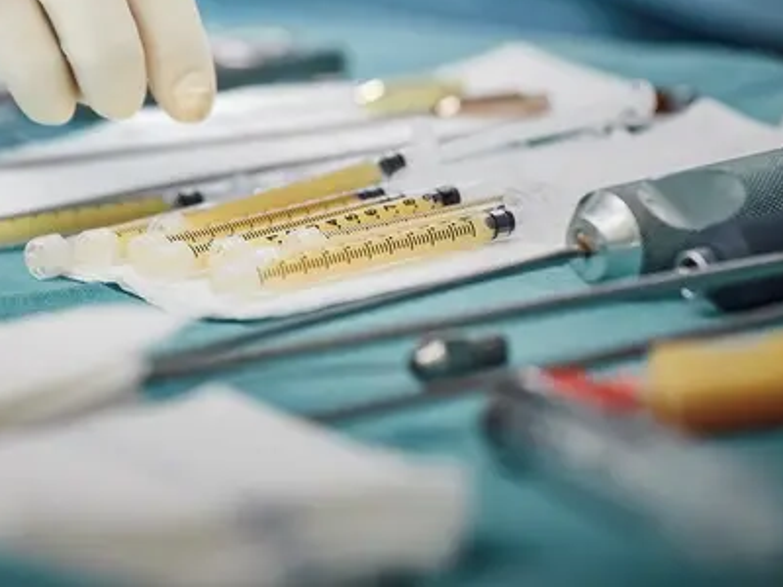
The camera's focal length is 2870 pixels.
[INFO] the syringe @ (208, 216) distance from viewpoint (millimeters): 863
